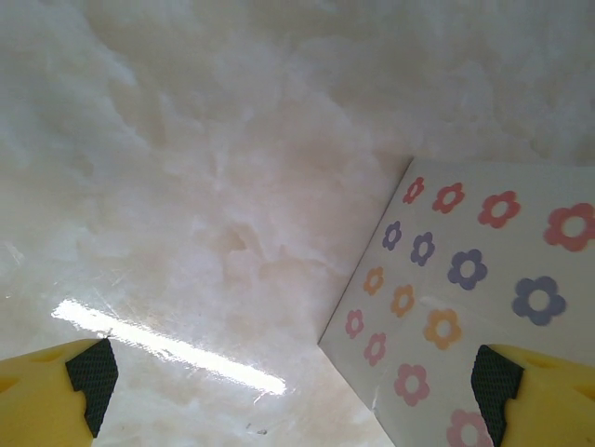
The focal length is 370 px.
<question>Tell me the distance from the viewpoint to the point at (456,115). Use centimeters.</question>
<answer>18.8 centimeters</answer>
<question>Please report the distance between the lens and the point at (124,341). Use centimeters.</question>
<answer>16.0 centimeters</answer>
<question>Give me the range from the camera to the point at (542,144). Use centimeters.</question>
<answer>21.2 centimeters</answer>
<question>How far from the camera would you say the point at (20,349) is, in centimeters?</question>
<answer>14.7 centimeters</answer>
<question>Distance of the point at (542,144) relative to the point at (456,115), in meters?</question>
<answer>0.067 meters</answer>
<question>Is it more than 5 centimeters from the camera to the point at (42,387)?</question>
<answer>Yes</answer>
